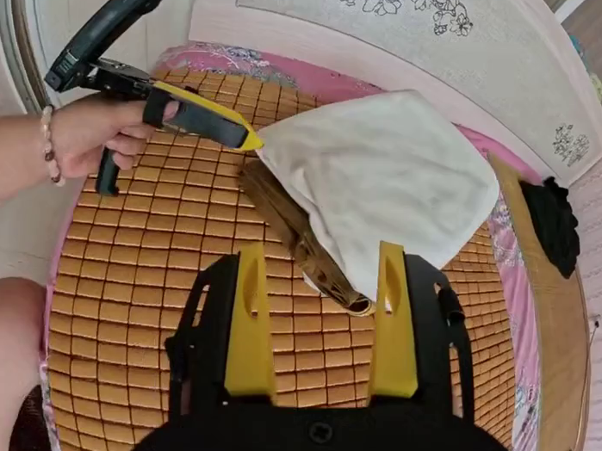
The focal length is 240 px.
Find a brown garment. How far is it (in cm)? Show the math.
Location: (270, 199)
Endpoints: (245, 164), (360, 315)
Apparent span = sqrt((360 - 245)^2 + (315 - 164)^2) = 190 px
Real span ≈ 27.1 cm
Distance from the camera = focal length * real span / apparent span = 240 * 27.1 / 190 = 34.2 cm
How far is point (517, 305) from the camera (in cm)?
52.1
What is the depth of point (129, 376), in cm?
20.6
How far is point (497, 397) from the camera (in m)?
0.393
